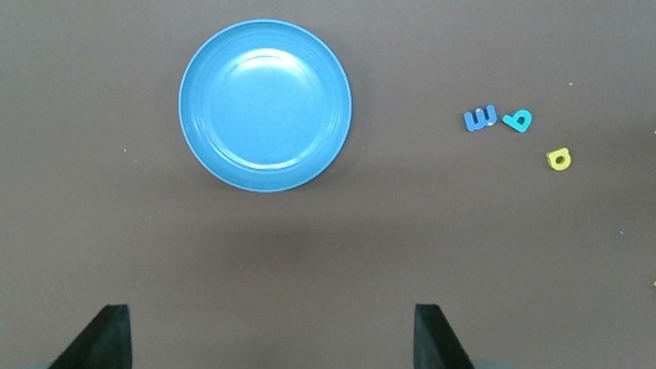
Vertical misalignment, gripper frame, to the blue plate at pixel 264,91: how much and which way?
(1) up by 3.0 in
(2) down by 3.0 in
Answer: 1
teleop check: sideways distance from claw to the blue plate at pixel 264,91?
(1) right by 1.5 in
(2) left by 1.5 in
Answer: 2
Along the approach direction, how far is the blue plate at pixel 264,91 past the fingertips?
(1) 3.7 in
(2) 7.7 in
(3) 16.0 in
(4) 1.8 in
Answer: 3
